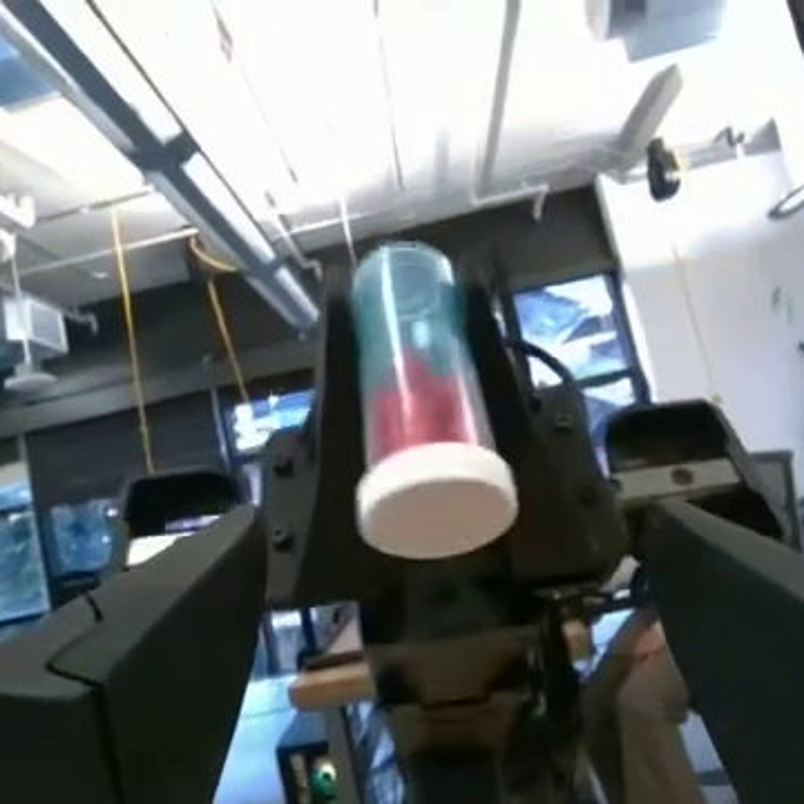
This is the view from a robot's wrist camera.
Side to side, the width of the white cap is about 2.7 centimeters.
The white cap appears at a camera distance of 11.8 centimeters.
